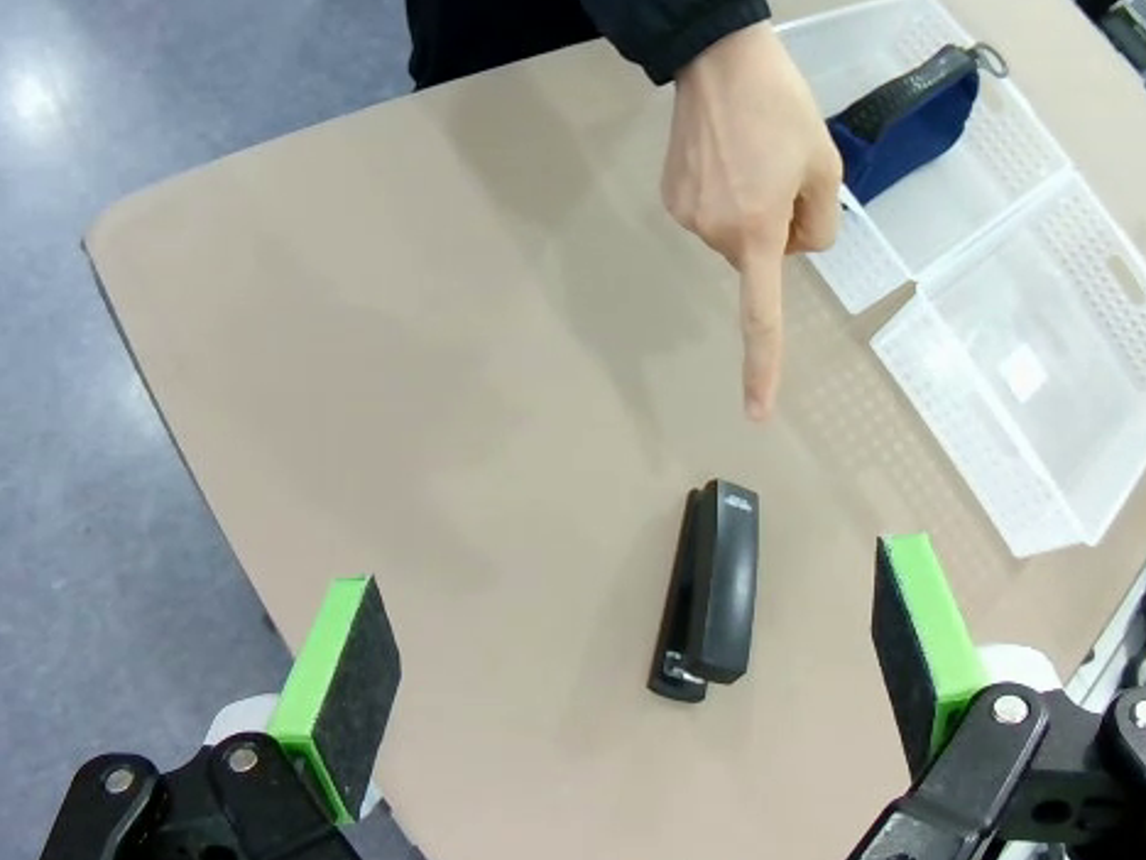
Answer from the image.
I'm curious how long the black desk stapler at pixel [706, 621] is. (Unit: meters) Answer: Around 0.121 m.
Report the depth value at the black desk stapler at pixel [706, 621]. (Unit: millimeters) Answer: Around 422 mm.
